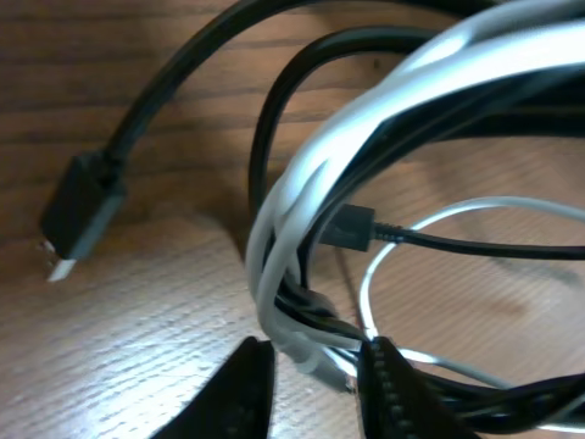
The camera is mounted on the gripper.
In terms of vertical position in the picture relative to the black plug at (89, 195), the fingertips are further down.
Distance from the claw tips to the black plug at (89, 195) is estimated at 0.07 meters.
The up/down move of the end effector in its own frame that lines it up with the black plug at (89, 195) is 0.03 meters up.
